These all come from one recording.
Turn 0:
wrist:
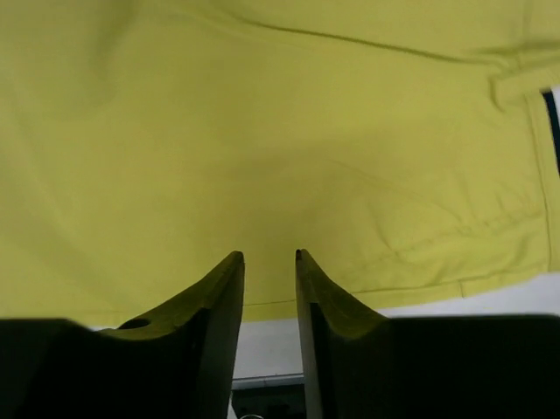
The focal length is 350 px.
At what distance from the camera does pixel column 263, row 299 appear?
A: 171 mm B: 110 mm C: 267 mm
C

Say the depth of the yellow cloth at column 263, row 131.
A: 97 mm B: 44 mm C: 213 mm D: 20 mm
C

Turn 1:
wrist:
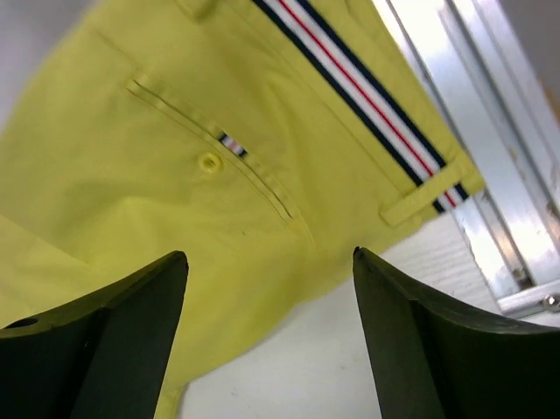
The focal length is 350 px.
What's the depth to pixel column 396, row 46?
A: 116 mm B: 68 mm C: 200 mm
C

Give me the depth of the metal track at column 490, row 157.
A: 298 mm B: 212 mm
B

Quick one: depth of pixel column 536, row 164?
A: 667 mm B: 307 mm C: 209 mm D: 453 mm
C

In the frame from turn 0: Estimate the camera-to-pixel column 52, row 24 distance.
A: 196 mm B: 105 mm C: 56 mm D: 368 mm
A

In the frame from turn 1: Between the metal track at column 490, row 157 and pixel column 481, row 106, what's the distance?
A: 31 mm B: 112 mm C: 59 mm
A

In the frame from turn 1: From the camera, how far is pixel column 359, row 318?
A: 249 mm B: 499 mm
A

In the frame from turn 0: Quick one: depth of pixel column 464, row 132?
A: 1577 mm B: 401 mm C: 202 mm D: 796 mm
C

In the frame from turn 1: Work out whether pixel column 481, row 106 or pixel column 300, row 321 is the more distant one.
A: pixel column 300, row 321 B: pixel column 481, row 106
A

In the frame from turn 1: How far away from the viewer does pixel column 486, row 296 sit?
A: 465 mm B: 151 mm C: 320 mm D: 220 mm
D

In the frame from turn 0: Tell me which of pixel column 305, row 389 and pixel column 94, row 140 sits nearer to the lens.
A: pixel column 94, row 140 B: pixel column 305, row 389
B

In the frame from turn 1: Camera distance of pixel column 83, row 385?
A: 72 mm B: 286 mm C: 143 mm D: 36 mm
A

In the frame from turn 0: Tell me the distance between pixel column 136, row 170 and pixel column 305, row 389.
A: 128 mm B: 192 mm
B

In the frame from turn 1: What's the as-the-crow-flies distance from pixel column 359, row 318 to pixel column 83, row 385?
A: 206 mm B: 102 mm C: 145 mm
A

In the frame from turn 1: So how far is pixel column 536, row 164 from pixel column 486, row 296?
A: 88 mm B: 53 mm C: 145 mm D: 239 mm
A

